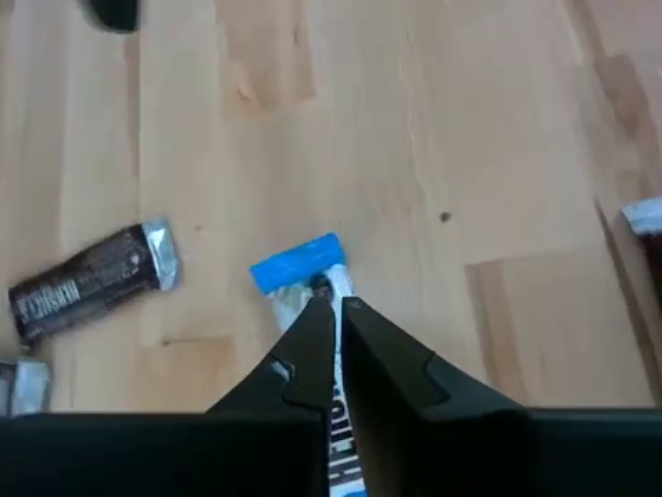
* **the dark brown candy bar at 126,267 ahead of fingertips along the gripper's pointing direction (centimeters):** 7.6
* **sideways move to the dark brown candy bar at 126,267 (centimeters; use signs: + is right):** -8.3
